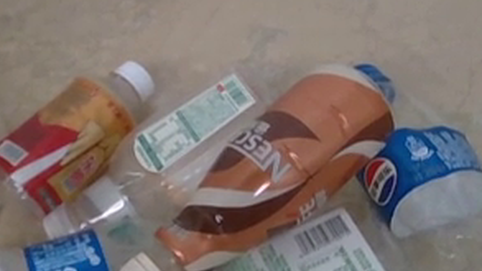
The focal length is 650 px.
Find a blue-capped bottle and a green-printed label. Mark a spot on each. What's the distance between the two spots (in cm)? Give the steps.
Blue-capped bottle: pixel (430, 188), depth ~ 33.8 cm
Green-printed label: pixel (163, 142), depth ~ 38.7 cm
Difference across the image ~ 14.1 cm
Depth difference = 38.7 - 33.8 = 4.9 cm
Total distance = sqrt(difference across the image**2 + depth difference**2) = sqrt(14.1**2 + 4.9**2) = 14.9 cm
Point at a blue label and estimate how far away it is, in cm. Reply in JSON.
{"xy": [68, 266], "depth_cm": 34.8}
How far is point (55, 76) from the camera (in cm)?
54.2
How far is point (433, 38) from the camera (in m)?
0.457
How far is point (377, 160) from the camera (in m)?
0.365
